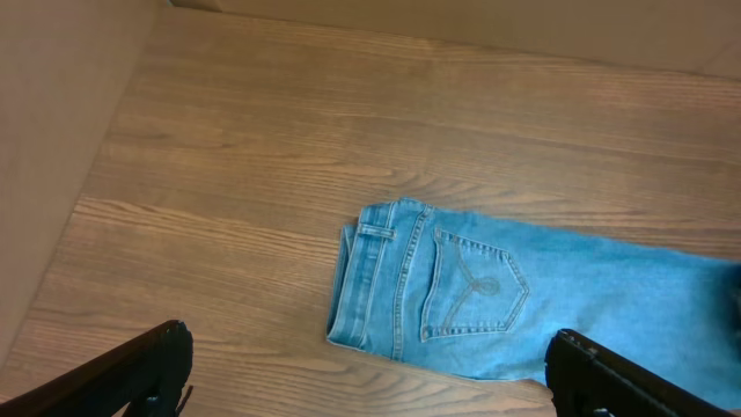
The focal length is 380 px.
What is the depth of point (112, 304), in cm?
52.3
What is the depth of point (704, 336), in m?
0.485
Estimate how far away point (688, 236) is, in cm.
53.4
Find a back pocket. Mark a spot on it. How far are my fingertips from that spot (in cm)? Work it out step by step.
Where the fingertips would meet: pixel (368, 342), depth ≈ 9.5 cm
Back pocket: pixel (479, 291), depth ≈ 50.5 cm
Ahead = object depth − fingertip depth = 50.5 − 9.5 = 41.0 cm
Right of the fingertips ≈ 14.5 cm
Down from the fingertips ≈ 7.7 cm
Straight-line distance = √(ahead² + right² + down²) = √(41.0² + 14.5² + 7.7²) = 44.2 cm
